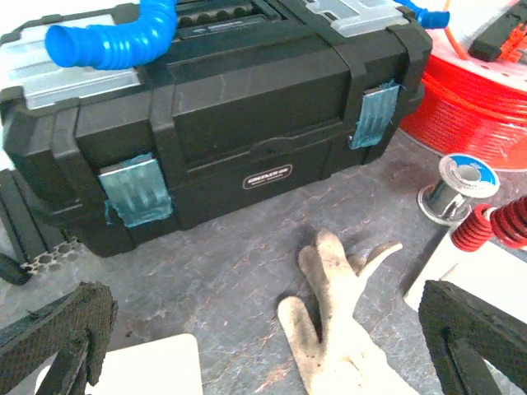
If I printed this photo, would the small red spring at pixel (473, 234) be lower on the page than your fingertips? no
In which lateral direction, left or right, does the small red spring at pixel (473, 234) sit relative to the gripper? right
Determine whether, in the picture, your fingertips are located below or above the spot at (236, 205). below
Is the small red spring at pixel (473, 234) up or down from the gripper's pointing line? down
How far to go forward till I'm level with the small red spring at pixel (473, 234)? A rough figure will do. about 22 cm
